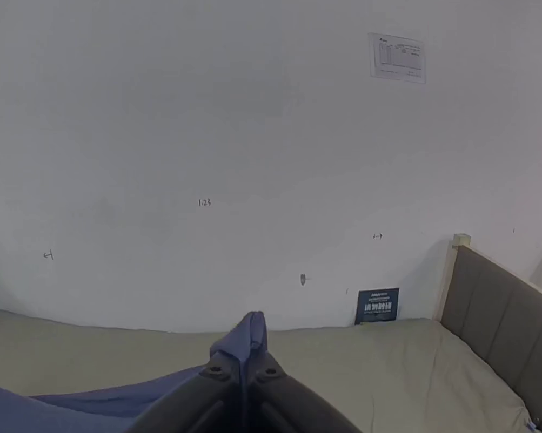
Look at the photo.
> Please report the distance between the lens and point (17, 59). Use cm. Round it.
80 centimetres
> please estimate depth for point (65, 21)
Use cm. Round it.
80 centimetres
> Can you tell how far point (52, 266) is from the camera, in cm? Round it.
99 centimetres
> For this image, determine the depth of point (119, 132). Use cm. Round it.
91 centimetres
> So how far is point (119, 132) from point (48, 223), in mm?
456 millimetres
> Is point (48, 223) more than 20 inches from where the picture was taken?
Yes
